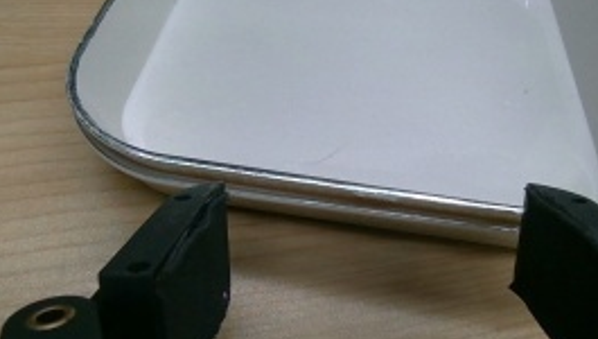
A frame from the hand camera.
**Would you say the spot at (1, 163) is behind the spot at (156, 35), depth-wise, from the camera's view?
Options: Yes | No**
No

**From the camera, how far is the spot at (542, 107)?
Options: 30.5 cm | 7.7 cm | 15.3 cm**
15.3 cm

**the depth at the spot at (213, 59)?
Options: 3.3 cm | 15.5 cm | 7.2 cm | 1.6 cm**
15.5 cm

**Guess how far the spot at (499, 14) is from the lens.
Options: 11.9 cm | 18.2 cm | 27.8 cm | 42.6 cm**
18.2 cm

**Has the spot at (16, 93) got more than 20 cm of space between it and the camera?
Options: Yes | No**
No

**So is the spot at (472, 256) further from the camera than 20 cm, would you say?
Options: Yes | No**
No

